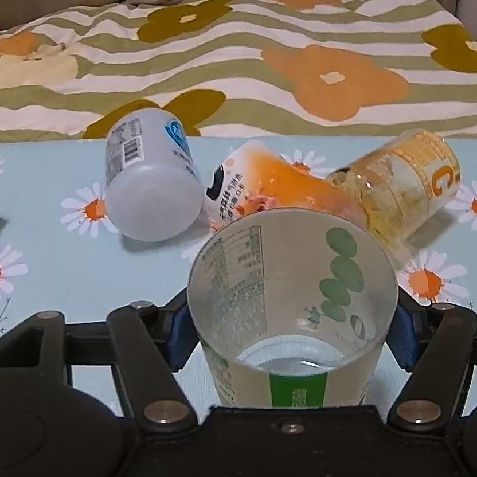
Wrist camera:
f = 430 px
width (the white cup at (150, 183)): 59 mm
the orange cup at (270, 186) to the yellow cup at (402, 188) dist: 75 mm
the yellow cup at (402, 188) camera distance: 240 mm
